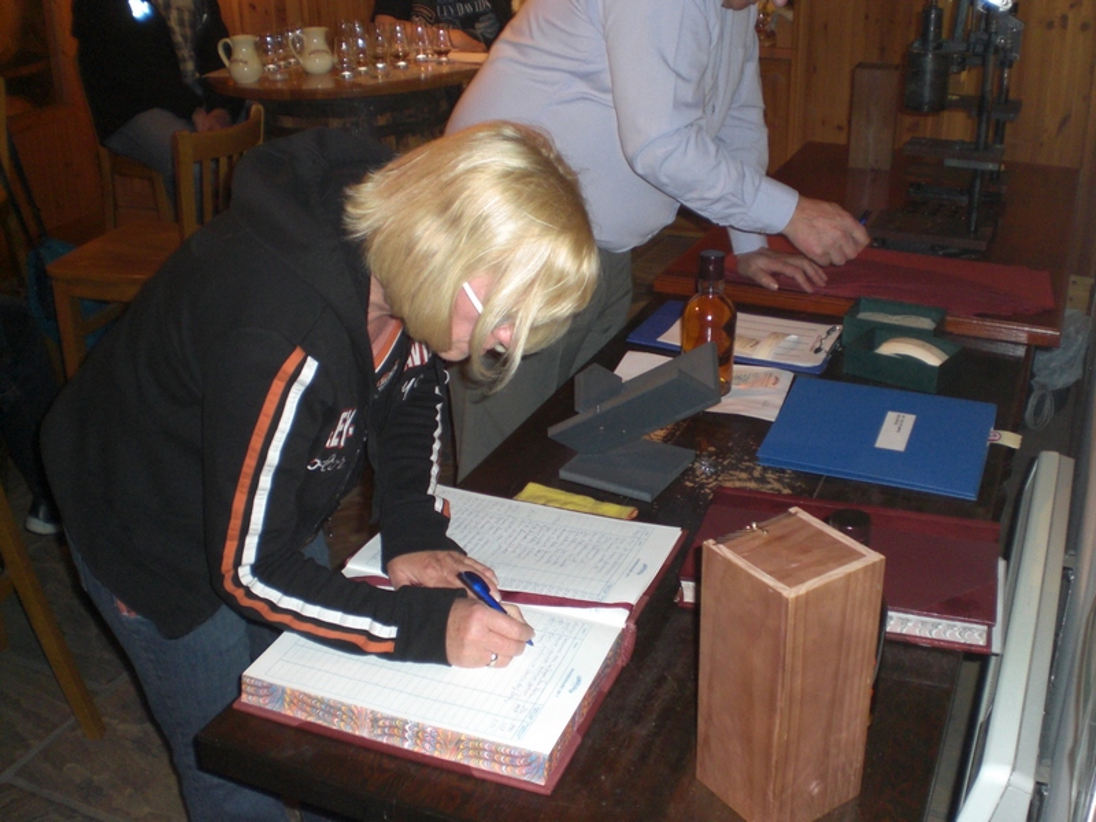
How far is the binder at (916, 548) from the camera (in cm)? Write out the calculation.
Edge pixels: (689, 546), (999, 589)
True span ≈ 36.5 cm
Apparent span = √((999 - 689)² + (589 - 546)²) = 313 px
Focal length ≈ 1200 px
Distance from the camera = focal length × true span / apparent span = 1200 × 36.5 / 313 = 139.9 cm
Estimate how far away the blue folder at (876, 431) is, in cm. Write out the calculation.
Edge pixels: (774, 420), (986, 458)
True span ≈ 31.5 cm
Apparent span = √((986 - 774)² + (458 - 420)²) = 215 px
Distance from the camera = focal length × true span / apparent span = 1200 × 31.5 / 215 = 175.8 cm
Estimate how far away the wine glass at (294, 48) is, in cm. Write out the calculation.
Edge pixels: (292, 28), (294, 67)
True span ≈ 11.6 cm
Apparent span = √((294 - 292)² + (67 - 28)²) = 39 px
Distance from the camera = focal length × true span / apparent span = 1200 × 11.6 / 39 = 356.9 cm
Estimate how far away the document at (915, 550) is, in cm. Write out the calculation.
Edge pixels: (692, 541), (1000, 589)
True span ≈ 36.4 cm
Apparent span = √((1000 - 692)² + (589 - 541)²) = 312 px
Distance from the camera = focal length × true span / apparent span = 1200 × 36.4 / 312 = 140.0 cm
